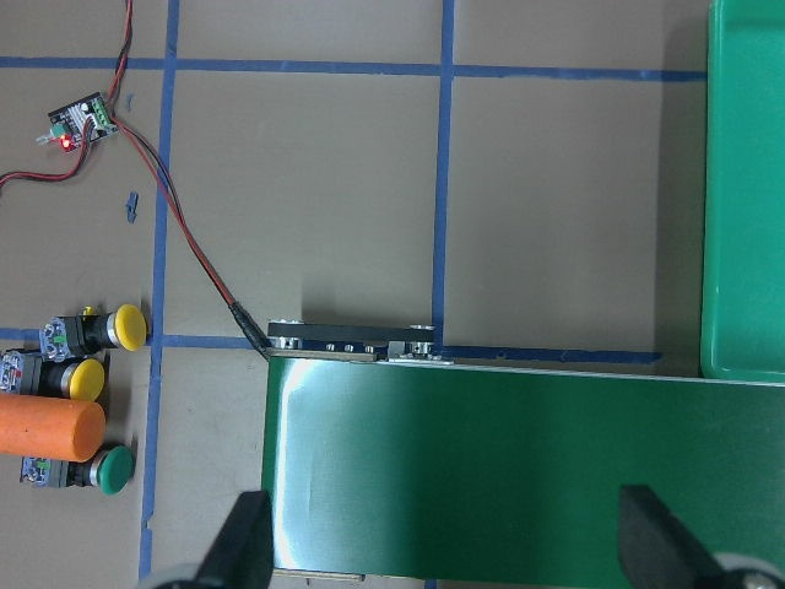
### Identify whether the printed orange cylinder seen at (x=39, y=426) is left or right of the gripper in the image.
left

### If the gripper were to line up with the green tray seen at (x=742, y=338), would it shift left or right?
right

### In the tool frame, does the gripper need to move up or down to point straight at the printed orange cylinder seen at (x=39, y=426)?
down

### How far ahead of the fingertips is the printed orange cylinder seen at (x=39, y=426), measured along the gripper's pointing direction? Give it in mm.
255 mm

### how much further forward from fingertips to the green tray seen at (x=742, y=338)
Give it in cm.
31.4 cm

